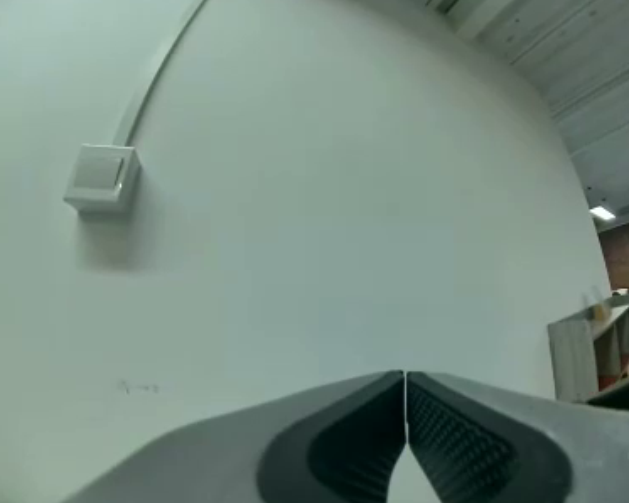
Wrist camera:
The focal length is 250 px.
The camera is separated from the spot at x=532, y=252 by 0.591 meters.
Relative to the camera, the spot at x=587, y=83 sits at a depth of 0.917 meters.
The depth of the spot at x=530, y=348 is 0.485 meters.
